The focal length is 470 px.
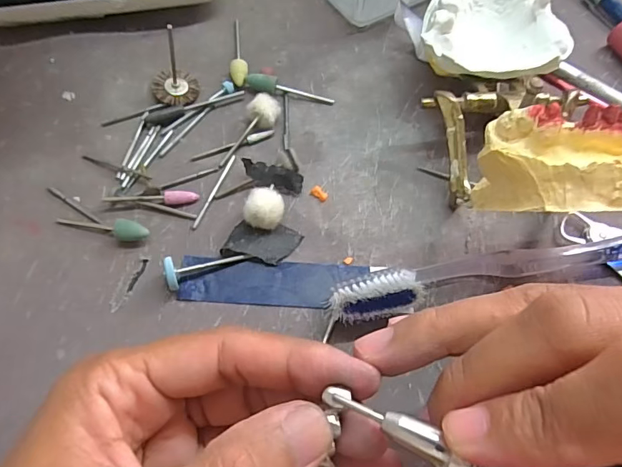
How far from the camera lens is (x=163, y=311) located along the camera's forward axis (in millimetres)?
202

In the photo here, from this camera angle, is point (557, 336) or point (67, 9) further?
point (67, 9)

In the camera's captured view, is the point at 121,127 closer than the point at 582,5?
Yes

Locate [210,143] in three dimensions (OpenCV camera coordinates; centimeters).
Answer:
(-5.2, -4.7, 24.4)

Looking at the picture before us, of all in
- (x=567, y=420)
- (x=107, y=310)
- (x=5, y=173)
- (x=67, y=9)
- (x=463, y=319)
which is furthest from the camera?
(x=67, y=9)

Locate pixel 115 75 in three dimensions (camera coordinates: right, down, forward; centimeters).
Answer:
(-10.8, -8.7, 25.7)

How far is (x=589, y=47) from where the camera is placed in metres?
0.275

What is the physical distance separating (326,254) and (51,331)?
0.123 meters

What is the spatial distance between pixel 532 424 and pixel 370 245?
0.127 meters

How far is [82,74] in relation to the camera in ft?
0.848

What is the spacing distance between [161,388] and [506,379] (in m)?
0.093

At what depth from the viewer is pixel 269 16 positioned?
10.98 inches

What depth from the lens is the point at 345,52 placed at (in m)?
0.274

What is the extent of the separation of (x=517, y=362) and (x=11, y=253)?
215mm

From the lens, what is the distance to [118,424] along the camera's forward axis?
12.8cm

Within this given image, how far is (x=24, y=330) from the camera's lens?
0.654 ft

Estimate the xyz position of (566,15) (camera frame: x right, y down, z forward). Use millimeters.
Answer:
(158, -135, 288)

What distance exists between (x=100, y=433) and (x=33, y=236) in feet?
0.429

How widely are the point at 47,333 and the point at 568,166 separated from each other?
210mm

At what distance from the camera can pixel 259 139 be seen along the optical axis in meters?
0.242

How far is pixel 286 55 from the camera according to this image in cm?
27.1

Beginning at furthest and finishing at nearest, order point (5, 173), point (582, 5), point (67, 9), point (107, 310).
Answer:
point (582, 5)
point (67, 9)
point (5, 173)
point (107, 310)

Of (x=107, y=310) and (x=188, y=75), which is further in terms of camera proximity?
(x=188, y=75)
